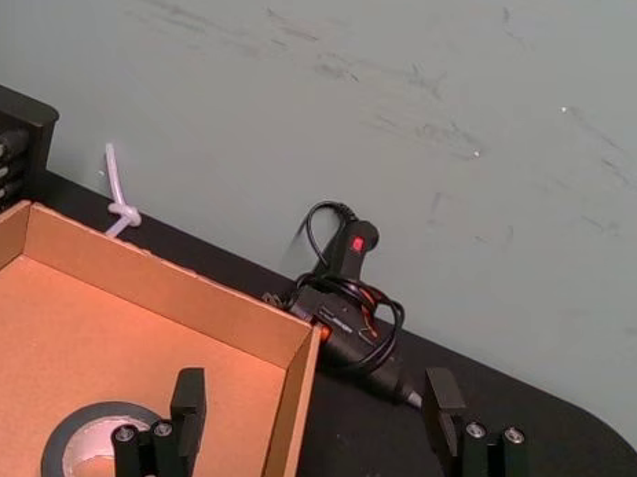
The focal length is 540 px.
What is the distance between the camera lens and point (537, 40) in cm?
35.3

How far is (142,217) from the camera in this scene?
432 millimetres

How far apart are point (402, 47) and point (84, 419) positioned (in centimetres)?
29.3

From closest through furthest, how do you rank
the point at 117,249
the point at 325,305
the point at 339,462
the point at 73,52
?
the point at 339,462
the point at 117,249
the point at 325,305
the point at 73,52

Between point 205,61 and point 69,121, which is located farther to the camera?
point 69,121

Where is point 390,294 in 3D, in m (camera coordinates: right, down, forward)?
(0.058, 0.046, 0.448)

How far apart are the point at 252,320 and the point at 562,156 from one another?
0.244m

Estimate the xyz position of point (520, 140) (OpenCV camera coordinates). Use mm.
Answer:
(142, -69, 383)

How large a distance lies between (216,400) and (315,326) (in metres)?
0.081

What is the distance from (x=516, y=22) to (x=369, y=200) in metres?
0.156

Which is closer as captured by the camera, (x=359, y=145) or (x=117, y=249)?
(x=117, y=249)

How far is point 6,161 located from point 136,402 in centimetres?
15.6

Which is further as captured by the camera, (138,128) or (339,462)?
(138,128)

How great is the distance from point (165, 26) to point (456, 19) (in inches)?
7.90

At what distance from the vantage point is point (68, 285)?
33.6cm

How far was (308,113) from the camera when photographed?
0.390 meters

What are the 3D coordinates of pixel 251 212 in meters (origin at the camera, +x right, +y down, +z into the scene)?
(-0.054, -0.021, 0.431)

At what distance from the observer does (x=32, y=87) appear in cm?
41.3

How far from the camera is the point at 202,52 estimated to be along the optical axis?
38.1 cm

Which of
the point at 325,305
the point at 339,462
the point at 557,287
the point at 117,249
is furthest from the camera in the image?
the point at 557,287

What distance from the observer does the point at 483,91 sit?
37.1cm

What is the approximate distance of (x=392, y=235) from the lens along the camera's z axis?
42.5 cm

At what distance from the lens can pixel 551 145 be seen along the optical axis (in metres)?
0.383
